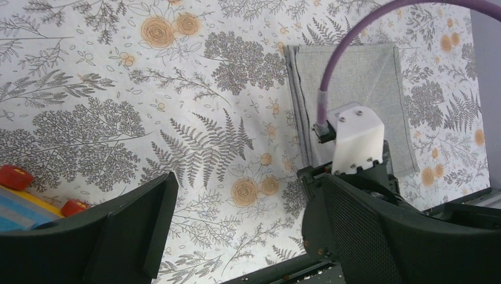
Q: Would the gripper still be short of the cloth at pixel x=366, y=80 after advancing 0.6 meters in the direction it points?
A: no
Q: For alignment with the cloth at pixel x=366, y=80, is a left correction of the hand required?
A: no
